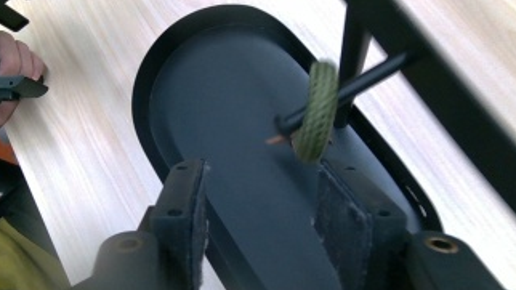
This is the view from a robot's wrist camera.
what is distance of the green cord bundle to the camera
Close to 103 millimetres.
